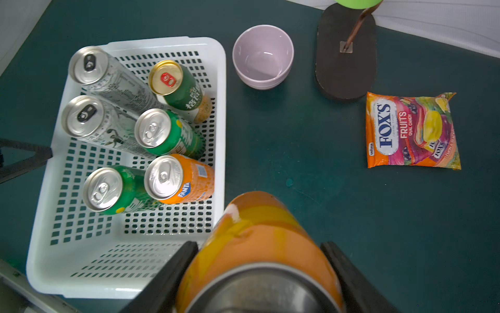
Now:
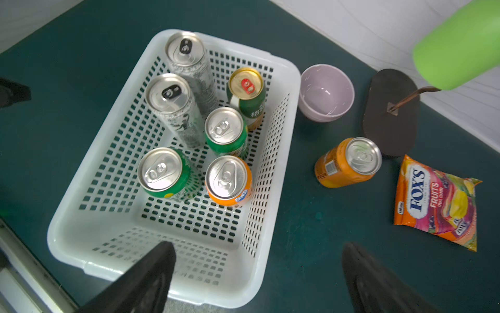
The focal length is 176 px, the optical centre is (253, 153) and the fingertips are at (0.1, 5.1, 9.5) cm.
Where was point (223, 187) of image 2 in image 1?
[164, 187]
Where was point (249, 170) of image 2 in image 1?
[185, 163]
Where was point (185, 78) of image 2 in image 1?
[102, 94]
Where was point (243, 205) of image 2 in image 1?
[212, 195]
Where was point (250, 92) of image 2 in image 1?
[172, 85]
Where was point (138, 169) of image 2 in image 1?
[84, 195]
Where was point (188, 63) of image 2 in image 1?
[96, 79]
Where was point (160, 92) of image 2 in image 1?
[75, 117]
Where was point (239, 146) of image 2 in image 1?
[177, 142]
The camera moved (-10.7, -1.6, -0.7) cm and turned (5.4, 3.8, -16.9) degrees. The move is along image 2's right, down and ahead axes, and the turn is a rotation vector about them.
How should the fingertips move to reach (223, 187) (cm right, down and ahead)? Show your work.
In image 1: (164, 187)
Lens distortion: small
With the camera's turn undone = (164, 187) rotated by (-5.4, -3.8, 16.9) degrees = (138, 175)
Shift in x = 138 - 223 = -85 px
Pixels from centre = 138 - 253 = -115 px
Depth = (focal length * move right - pixels from centre * move ahead) / shift = (176 * (-10.7) - (-115) * (-0.7)) / (-85) = (-1883.2 - 80.5) / (-85) = -1963.7 / (-85) = 23.1 cm
Right of the camera ≈ -4.0 cm
Down from the camera ≈ 4.2 cm
From the fingertips = (right, down, depth) - fingertips = (-4.0, 4.2, 23.1) - (0.1, 5.1, 9.5) = (-4.1, -0.9, 13.6) cm
If I closed now, would that point be between the fingertips? no
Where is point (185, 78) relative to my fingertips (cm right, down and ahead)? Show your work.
In image 1: (102, 94)
Lens distortion: small
With the camera's turn undone = (102, 94) rotated by (-5.4, -3.8, 16.9) degrees = (110, 66)
Shift in x = 110 - 185 = -75 px
Pixels from centre = 110 - 253 = -143 px
Depth = (focal length * move right - pixels from centre * move ahead) / shift = (176 * (-10.7) - (-143) * (-0.7)) / (-75) = (-1883.2 - 100.1) / (-75) = -1983.3 / (-75) = 26.4 cm
Right of the camera ≈ -10.3 cm
Down from the camera ≈ -10.6 cm
From the fingertips = (right, down, depth) - fingertips = (-10.3, -10.6, 26.4) - (0.1, 5.1, 9.5) = (-10.4, -15.7, 16.9) cm
If I closed now, would that point be between the fingertips? no
